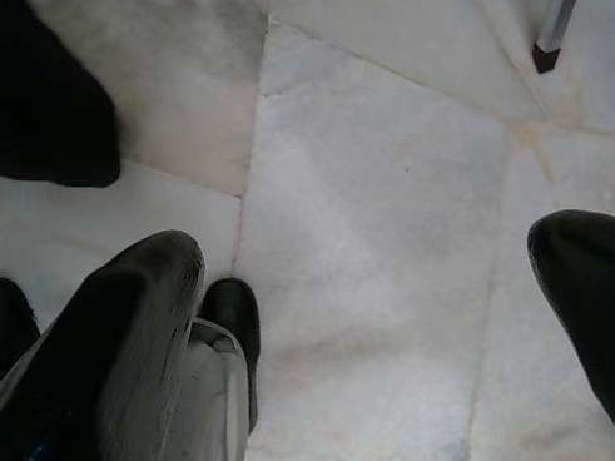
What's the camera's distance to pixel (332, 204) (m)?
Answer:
It's 0.628 meters away.
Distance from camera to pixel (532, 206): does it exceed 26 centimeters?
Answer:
Yes
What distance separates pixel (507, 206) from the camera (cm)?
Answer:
It's about 64.3 centimeters away.
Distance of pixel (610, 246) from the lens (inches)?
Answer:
About 3.1 inches.
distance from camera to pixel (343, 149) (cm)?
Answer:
Its depth is about 62.6 centimeters.
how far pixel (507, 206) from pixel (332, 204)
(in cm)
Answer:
Best guess: 22.3 centimeters.
